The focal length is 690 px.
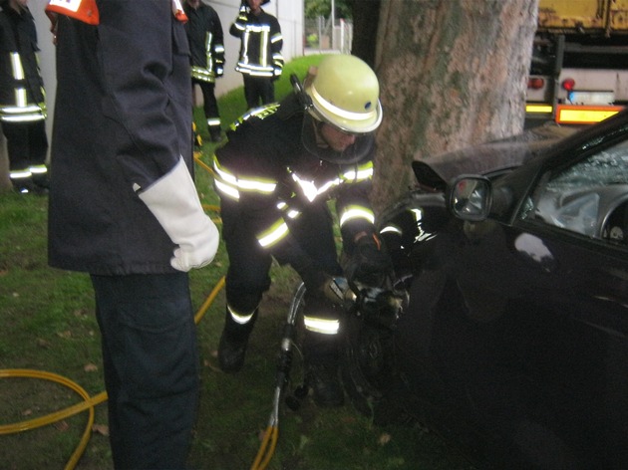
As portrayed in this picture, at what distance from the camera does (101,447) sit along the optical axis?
305 cm

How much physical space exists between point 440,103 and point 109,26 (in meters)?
2.60

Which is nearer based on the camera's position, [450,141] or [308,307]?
[308,307]

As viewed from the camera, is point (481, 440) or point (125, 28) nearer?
point (125, 28)

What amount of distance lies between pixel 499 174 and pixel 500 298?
0.78m

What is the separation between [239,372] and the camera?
12.0ft

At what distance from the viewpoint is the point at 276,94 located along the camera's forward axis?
1452 cm

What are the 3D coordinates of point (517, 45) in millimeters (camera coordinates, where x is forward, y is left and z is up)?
(3936, -1166, 1086)

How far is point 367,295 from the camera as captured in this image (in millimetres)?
2840

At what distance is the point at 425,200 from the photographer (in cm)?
292

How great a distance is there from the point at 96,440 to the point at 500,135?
9.08 feet

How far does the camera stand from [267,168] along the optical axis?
2.98 metres

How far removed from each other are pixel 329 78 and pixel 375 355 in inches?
46.1

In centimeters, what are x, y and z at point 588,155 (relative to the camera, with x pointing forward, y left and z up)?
(216, -86, 25)

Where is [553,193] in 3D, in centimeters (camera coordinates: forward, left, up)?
(232, -81, 14)

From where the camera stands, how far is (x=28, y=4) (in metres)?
7.50

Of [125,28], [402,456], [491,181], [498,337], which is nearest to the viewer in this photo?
[125,28]

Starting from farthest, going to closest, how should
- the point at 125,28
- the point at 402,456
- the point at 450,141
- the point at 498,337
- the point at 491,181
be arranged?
the point at 450,141 → the point at 402,456 → the point at 491,181 → the point at 498,337 → the point at 125,28

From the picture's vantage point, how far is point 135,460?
211cm

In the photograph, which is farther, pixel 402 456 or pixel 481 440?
pixel 402 456

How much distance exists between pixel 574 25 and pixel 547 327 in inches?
236

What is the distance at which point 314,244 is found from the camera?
3.37 metres

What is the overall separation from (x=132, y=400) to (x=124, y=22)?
1.09m
